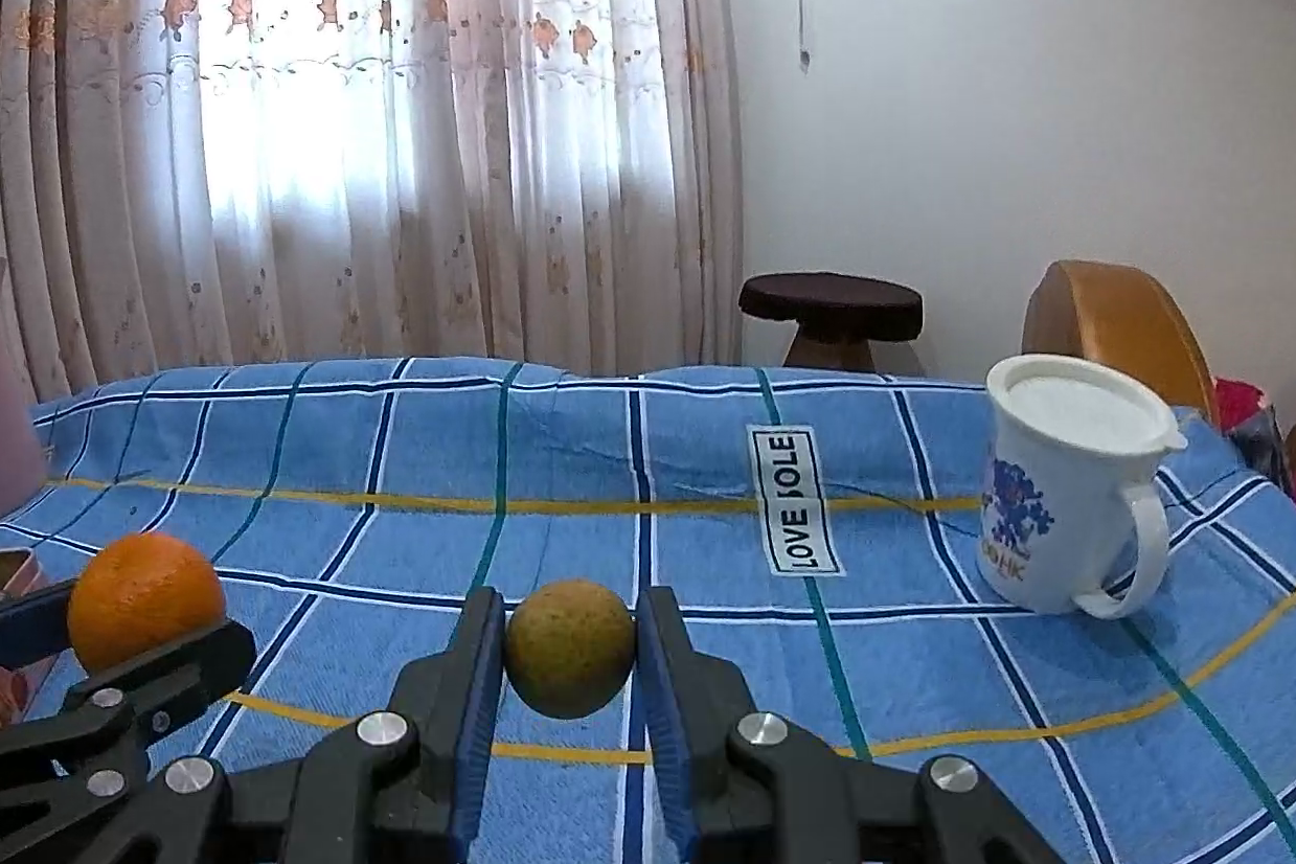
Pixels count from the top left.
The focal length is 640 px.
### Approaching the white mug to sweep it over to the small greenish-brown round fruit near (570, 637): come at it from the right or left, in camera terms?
right

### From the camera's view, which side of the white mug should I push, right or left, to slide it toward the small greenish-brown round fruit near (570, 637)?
right

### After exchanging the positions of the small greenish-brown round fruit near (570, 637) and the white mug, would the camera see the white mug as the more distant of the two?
no

